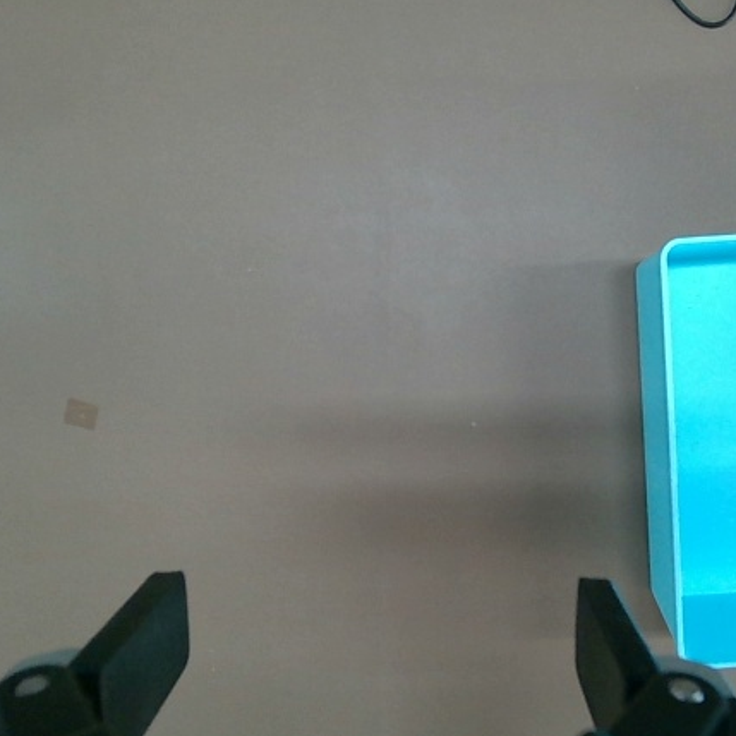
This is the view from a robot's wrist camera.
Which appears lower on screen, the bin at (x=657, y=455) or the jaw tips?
the jaw tips
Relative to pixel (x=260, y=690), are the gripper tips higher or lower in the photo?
higher
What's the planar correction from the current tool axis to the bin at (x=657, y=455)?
right 19.4 cm; down 6.4 cm
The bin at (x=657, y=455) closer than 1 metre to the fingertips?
yes
